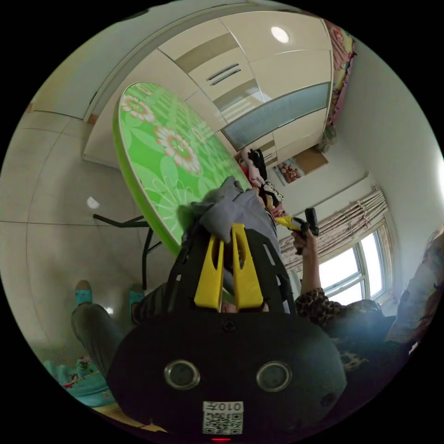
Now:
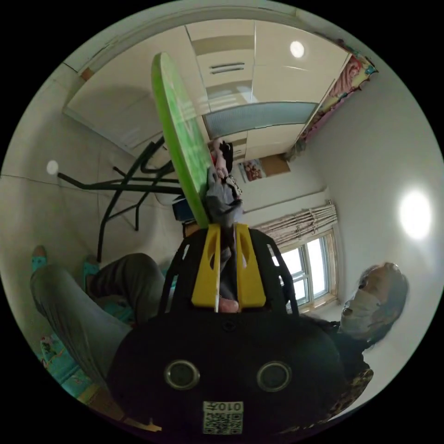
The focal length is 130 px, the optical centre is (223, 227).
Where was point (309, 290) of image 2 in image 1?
[366, 292]
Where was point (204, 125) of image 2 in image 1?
[226, 138]
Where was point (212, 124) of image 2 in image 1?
[233, 135]
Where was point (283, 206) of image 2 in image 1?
[329, 203]
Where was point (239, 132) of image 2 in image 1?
[264, 136]
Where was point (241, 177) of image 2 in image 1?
[279, 181]
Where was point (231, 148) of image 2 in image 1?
[260, 154]
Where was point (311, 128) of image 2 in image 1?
[333, 110]
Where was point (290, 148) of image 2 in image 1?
[320, 138]
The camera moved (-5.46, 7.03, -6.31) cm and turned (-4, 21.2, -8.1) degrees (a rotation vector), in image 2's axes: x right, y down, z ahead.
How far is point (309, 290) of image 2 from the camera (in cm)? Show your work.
Match in image 1: (366, 292)
Lens distortion: too large to triangulate
Estimated depth ≈ 287.3 cm
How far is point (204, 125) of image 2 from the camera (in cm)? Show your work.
Match in image 1: (226, 138)
Lens distortion: too large to triangulate
Estimated depth ≈ 123.8 cm
